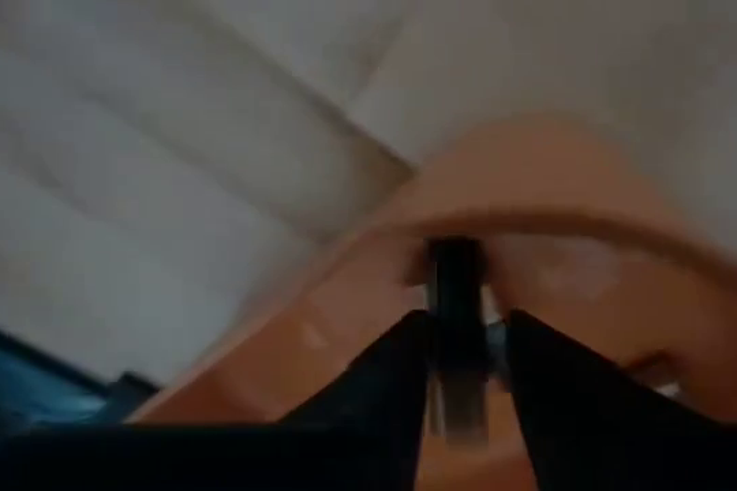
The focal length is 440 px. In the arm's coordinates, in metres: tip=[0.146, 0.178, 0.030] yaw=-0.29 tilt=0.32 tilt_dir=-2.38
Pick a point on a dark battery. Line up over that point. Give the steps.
Dark battery: at (455, 321)
Spot straight below the gripper: (471, 322)
Offset right in the picture ≈ -0.004 m
Offset up in the picture ≈ 0.008 m
Picture right, in the arm's axes = (cos(yaw), sin(yaw)) = (cos(-0.29), sin(-0.29)) = (0.958, -0.286)
Picture up, in the arm's axes = (-sin(yaw), cos(yaw)) = (0.286, 0.958)
Move = offset right · picture right + offset up · picture up = -0.004 · (0.958, -0.286) + 0.008 · (0.286, 0.958) = (-0.002, 0.009) m
Goal = tip + move = (0.146, 0.178) + (-0.002, 0.009) = (0.144, 0.187) m
Distance to move = √((-0.002)² + 0.009²) = 0.009 m
Lined up before the move (within 0.02 m)? 0.009 < 0.02, so yes
